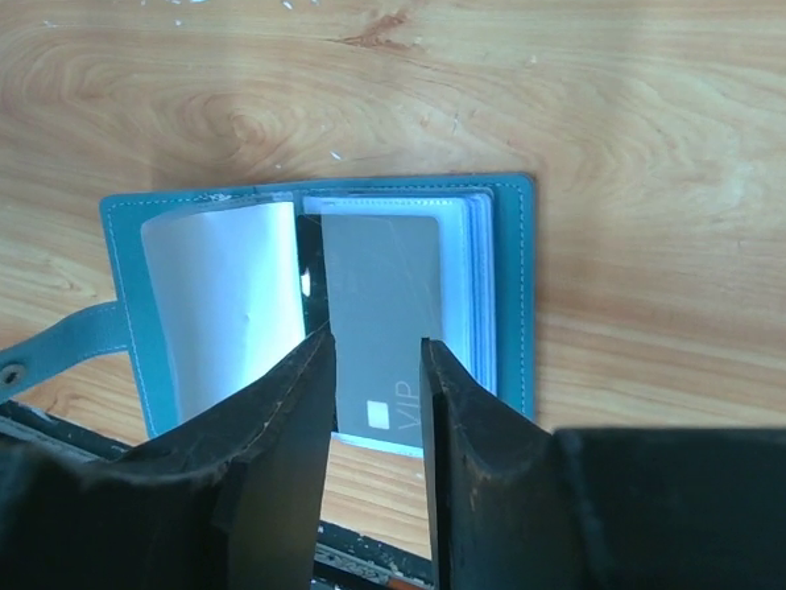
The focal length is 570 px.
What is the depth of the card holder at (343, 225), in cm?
21.3
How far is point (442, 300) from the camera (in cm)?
18.9
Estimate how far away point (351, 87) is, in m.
0.196
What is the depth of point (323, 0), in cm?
19.1
